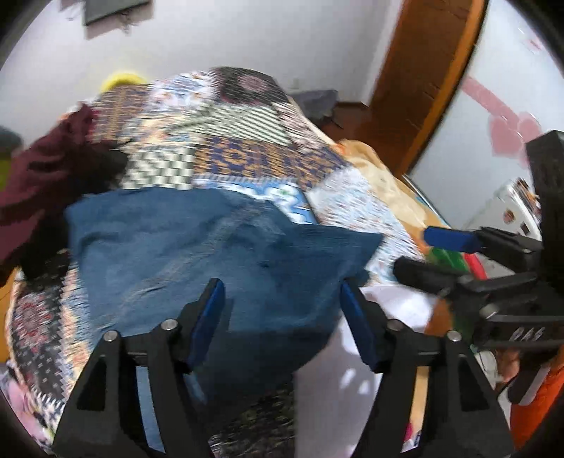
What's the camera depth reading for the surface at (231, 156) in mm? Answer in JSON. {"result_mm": 358}
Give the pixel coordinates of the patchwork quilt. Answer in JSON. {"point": [247, 155]}
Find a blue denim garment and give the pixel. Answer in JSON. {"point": [197, 253]}
